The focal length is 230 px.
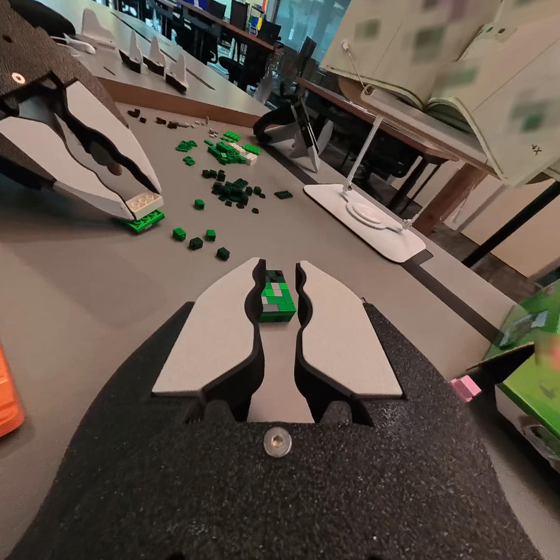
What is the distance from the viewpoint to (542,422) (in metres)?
0.175

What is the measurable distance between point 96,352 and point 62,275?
0.069m

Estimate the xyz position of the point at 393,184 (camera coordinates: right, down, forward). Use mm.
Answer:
(1718, -1449, 3553)

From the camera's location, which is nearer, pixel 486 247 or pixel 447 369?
pixel 447 369

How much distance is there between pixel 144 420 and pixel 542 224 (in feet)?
12.746

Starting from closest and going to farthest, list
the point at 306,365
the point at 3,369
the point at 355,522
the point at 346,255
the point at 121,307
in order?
1. the point at 355,522
2. the point at 306,365
3. the point at 3,369
4. the point at 121,307
5. the point at 346,255

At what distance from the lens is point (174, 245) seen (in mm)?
227

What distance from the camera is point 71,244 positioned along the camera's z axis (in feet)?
0.617

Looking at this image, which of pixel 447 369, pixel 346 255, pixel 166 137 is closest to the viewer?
pixel 447 369

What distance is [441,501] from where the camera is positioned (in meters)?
0.042

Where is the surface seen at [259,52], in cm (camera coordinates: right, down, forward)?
(-24.1, -271.0, 279.4)

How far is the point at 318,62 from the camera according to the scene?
408.2 centimetres

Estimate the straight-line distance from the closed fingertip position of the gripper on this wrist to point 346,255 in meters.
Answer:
0.209

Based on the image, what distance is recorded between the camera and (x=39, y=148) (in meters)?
0.164

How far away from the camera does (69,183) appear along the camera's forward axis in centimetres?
17.6

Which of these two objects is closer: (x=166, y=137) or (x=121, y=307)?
(x=121, y=307)

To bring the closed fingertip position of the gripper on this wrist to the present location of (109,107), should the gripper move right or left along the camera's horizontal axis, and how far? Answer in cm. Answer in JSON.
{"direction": "left", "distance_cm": 14.2}

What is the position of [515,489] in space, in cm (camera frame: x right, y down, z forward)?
(17.5, 15.5, 17.5)

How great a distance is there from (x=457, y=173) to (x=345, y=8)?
3759 mm

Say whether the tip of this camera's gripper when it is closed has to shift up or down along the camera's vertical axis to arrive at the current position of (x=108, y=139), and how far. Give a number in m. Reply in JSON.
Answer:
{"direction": "up", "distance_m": 0.107}

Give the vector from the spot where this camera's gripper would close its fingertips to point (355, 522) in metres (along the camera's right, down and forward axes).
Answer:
(0.012, 0.050, -0.104)

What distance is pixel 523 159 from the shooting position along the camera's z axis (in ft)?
0.894

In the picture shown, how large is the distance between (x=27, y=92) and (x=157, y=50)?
53.5 cm

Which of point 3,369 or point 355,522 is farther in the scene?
point 3,369

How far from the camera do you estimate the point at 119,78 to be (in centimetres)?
41.8

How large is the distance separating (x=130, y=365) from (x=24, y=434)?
0.097 m

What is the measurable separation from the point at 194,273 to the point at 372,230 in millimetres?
321
